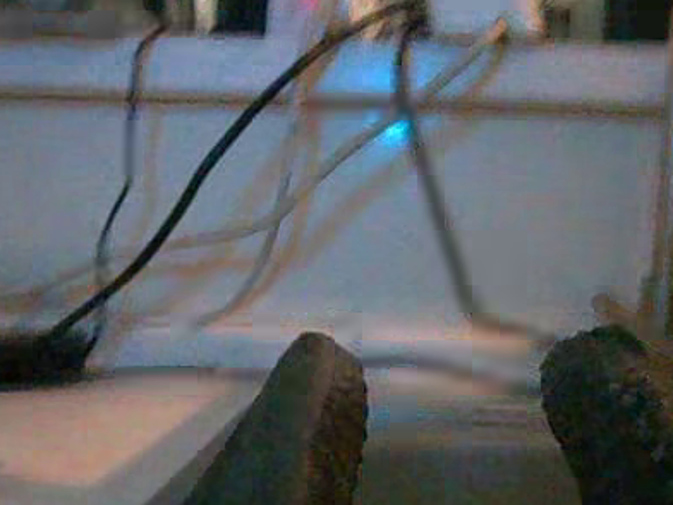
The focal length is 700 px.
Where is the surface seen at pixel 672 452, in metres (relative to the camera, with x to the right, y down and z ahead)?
(0.034, 0.020, 0.065)

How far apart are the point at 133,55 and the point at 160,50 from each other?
19 millimetres

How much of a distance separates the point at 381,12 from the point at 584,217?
196 mm

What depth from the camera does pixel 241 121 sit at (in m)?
0.431

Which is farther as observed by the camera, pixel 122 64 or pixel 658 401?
pixel 122 64

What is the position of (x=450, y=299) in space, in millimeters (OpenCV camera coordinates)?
(81, 34, 488)

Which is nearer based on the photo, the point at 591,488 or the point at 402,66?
the point at 591,488

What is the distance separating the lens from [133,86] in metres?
0.490

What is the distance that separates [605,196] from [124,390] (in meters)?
0.355

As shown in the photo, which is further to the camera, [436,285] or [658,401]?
[436,285]

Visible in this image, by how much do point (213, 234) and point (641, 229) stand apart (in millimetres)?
299

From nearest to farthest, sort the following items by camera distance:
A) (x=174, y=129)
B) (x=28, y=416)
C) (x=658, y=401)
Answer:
(x=658, y=401) → (x=28, y=416) → (x=174, y=129)

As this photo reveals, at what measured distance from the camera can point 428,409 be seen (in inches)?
16.92

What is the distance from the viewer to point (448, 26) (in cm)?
43.8

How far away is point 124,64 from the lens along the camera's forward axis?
1.606ft

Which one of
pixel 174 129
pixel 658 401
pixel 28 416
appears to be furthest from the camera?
pixel 174 129

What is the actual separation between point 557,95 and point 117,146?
0.992 ft

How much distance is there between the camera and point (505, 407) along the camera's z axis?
43.3 centimetres

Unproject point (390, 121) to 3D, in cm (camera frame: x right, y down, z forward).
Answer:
(3.7, -8.9, 47.5)

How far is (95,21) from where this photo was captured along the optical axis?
1.549ft

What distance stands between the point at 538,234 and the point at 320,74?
18.3 cm

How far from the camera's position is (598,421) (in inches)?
3.17

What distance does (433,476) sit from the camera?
39.2 cm
